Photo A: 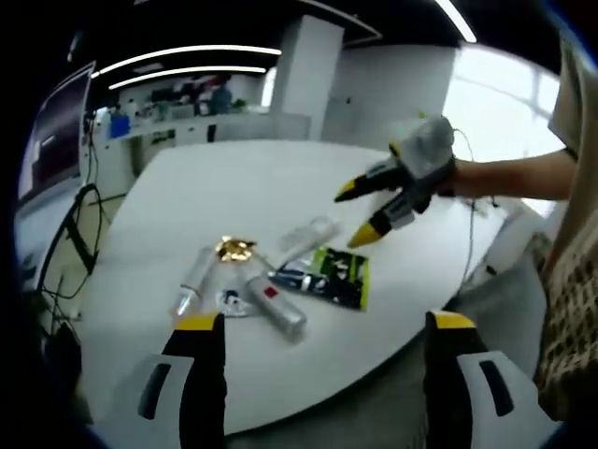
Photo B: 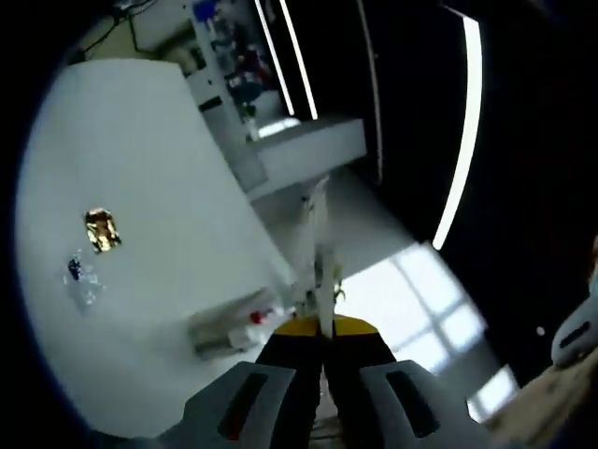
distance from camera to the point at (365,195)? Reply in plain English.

Roughly 128.7 inches.

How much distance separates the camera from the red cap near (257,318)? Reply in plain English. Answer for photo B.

It's about 11.9 inches away.

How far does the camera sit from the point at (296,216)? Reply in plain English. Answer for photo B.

It's 125.9 inches away.

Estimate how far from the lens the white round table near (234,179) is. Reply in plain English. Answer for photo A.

Estimated at 21.4 inches.

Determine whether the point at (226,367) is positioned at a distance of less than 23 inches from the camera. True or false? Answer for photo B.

true

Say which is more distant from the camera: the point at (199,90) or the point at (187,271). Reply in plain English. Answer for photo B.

It would be the point at (199,90).

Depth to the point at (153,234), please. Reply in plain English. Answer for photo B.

I'd say 10.7 inches.

